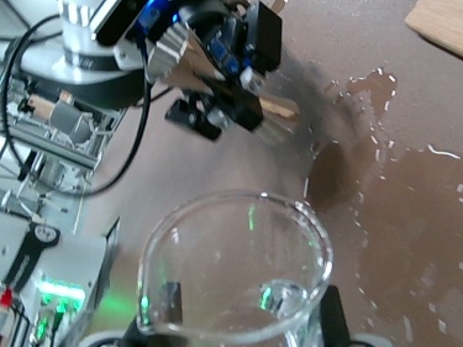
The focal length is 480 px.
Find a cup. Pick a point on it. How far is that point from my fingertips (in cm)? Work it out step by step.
Where the fingertips would meet: pixel (248, 310), depth ~ 16.4 cm
Cup: pixel (236, 263), depth ~ 16.6 cm
Ahead = object depth - fingertip depth = 16.6 - 16.4 = 0.2 cm
Right of the fingertips ~ -0.4 cm
Down from the fingertips ~ -1.6 cm
Straight-line distance = sqrt(ahead**2 + right**2 + down**2) = sqrt(0.2**2 + (-0.4)**2 + (-1.6)**2) = 1.7 cm
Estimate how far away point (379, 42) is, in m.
0.425
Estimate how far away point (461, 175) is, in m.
0.285
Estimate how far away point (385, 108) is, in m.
0.376
